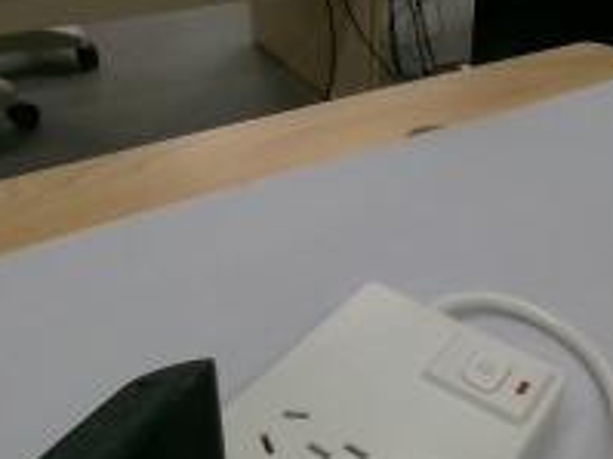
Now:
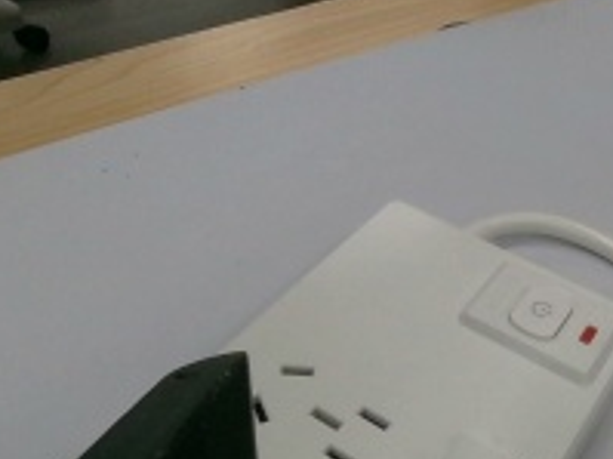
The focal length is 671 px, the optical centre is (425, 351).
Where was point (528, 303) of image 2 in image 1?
[476, 363]
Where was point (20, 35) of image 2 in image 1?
[11, 111]
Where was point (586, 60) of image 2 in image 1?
[532, 163]
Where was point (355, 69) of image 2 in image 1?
[338, 169]
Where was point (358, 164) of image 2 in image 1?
[341, 250]
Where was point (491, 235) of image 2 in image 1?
[450, 310]
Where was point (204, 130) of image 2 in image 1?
[212, 220]
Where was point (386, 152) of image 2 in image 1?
[364, 239]
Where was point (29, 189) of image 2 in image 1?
[65, 268]
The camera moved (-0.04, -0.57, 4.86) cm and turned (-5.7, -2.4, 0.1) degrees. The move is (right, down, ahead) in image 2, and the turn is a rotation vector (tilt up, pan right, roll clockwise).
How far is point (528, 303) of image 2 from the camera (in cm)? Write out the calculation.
Same point in image 1: (476, 363)
Lens distortion: small
Without the rotation = (476, 363) rotated by (5.7, 2.4, -0.1) degrees = (505, 296)
Parallax in x = 505 - 528 = -23 px
Pixels from centre = 505 - 425 = 80 px
Depth = (focal length · move right - pixels from centre · move ahead) / parallax = (671 · (-0.04) - 80 · 4.86) / (-23) = (-26.84 - 388.8) / (-23) = -415.64 / (-23) = 18.1 cm
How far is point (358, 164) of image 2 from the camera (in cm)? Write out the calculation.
Same point in image 1: (341, 250)
Lens distortion: small
Without the rotation = (341, 250) rotated by (5.7, 2.4, -0.1) degrees = (368, 181)
Parallax in y = 181 - 164 = 17 px
Pixels from centre = 181 - 351 = -170 px
Depth = (focal length · move down - pixels from centre · move ahead) / parallax = (671 · (-0.57) - (-170) · 4.86) / 17 = (-382.47 - (-826.2)) / 17 = 443.73 / 17 = 26.1 cm
